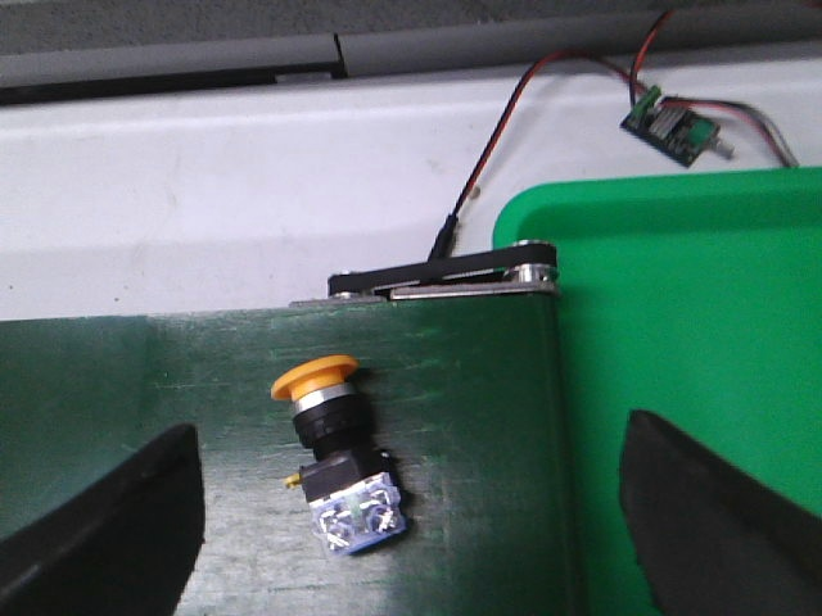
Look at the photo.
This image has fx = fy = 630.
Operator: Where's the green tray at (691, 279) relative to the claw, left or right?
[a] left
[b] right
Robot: [b]
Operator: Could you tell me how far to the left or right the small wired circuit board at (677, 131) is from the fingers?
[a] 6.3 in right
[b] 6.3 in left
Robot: [a]
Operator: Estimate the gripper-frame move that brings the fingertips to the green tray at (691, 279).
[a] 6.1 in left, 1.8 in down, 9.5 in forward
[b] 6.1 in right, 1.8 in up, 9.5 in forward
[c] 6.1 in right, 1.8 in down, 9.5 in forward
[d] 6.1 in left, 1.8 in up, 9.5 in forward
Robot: [c]
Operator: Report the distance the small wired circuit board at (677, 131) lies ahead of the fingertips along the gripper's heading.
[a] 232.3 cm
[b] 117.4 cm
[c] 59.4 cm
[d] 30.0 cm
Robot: [d]
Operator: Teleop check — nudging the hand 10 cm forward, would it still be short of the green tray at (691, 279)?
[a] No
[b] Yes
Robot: [b]
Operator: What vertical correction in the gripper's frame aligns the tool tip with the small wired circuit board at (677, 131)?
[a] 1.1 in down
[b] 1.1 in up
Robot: [b]
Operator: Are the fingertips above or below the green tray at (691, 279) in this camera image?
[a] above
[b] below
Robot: [b]
